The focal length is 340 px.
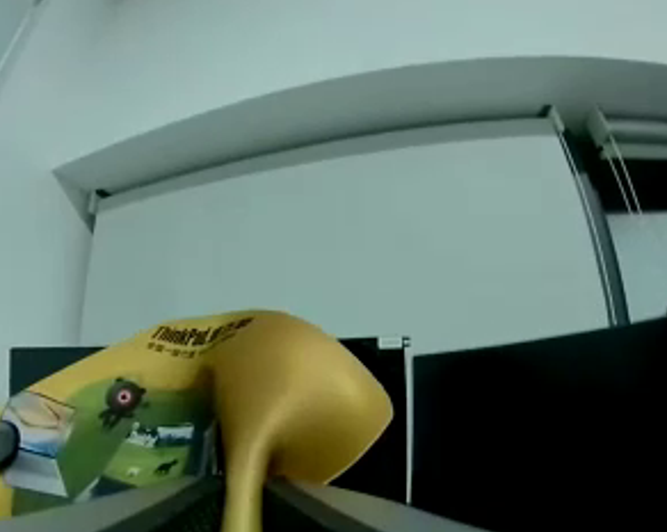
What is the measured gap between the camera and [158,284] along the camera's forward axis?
0.769 metres

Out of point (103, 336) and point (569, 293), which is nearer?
point (569, 293)

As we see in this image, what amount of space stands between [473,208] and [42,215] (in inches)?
42.23

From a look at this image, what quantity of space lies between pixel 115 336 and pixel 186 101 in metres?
0.617

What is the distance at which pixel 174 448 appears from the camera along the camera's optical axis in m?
0.156

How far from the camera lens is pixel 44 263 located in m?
0.729

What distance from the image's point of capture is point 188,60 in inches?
32.17

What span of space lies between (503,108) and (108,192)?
3.583 feet

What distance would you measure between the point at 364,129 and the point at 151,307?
2.189 ft

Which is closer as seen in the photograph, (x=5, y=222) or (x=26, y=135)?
(x=5, y=222)

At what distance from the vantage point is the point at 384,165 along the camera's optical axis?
2.564ft

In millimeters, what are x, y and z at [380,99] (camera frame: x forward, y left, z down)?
(748, -111, -363)

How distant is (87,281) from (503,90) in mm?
1144

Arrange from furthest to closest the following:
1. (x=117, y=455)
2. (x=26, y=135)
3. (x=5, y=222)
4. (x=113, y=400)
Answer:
(x=26, y=135), (x=5, y=222), (x=113, y=400), (x=117, y=455)

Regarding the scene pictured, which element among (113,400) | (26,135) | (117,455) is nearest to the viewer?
(117,455)

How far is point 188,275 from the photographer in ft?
2.509

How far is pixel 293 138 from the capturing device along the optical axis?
0.828m

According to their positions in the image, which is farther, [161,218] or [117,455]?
[161,218]

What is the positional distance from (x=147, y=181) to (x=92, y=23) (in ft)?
2.457

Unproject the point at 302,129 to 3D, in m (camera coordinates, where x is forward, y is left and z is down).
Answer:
(0.805, 0.064, -0.325)

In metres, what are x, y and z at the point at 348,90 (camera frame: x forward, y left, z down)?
(0.720, -0.042, -0.373)

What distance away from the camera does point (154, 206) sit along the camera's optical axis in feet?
2.788

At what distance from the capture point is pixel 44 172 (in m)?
0.756
